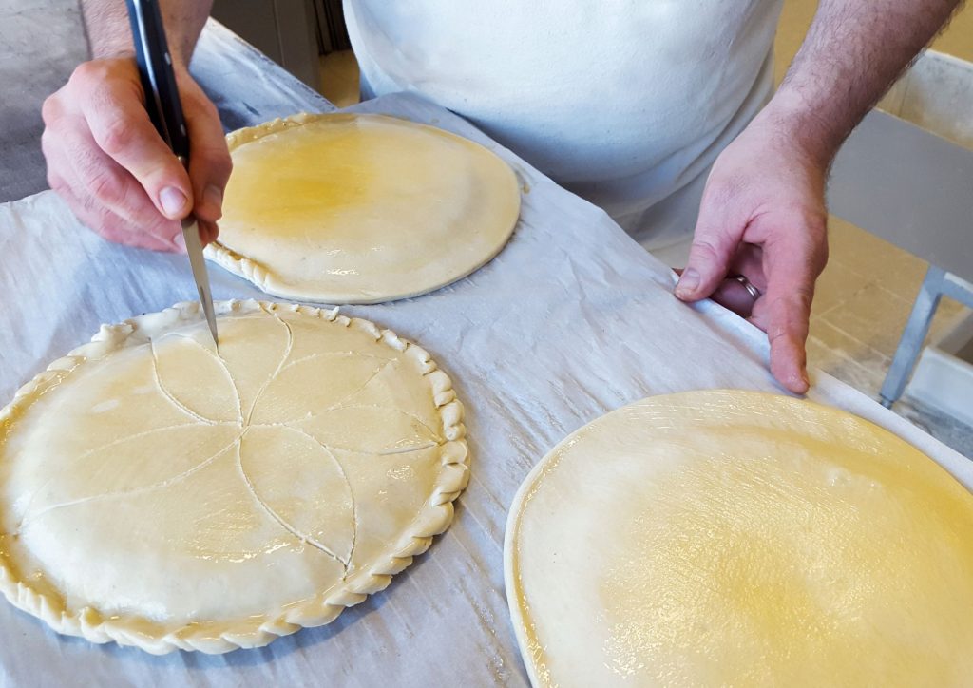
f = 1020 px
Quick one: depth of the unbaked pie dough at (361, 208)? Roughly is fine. 79 centimetres
